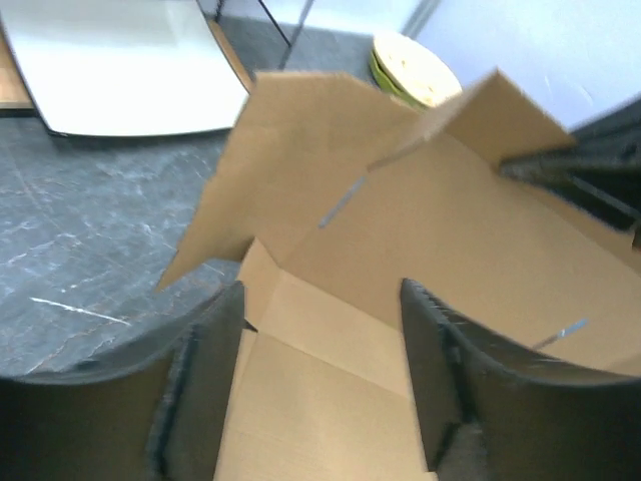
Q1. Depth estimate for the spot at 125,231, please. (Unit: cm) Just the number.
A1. 33.5

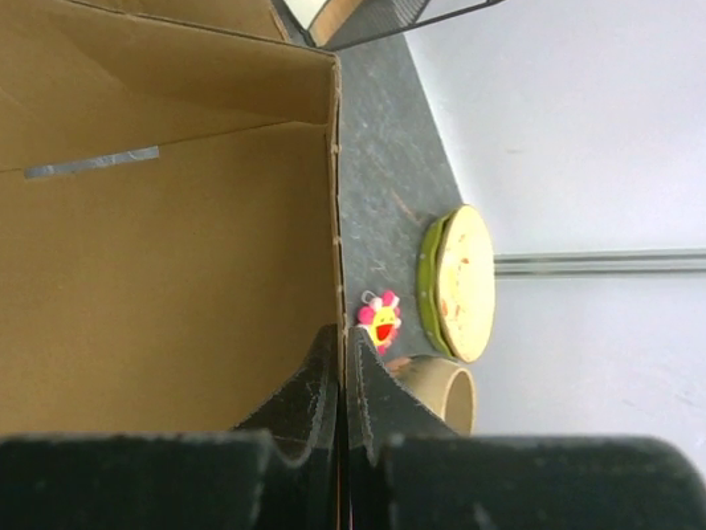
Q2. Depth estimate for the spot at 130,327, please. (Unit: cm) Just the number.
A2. 18.5

